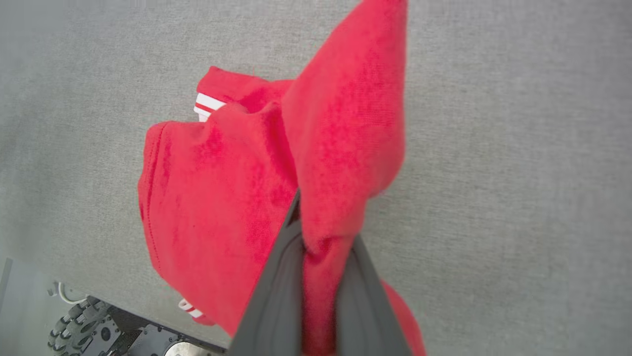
depth to the spot at (470, 284) ... 0.161 m
far object the grey cloth-covered desk at (493, 149) vs the spot at (159, 30) ... the spot at (159, 30)
closer to viewer the spot at (102, 162) vs the spot at (52, 60) ... the spot at (102, 162)
camera range to the spot at (138, 244) ... 0.219 m
the spot at (553, 131) depth value ... 0.160 m
the spot at (496, 119) distance from viewpoint ... 0.168 m
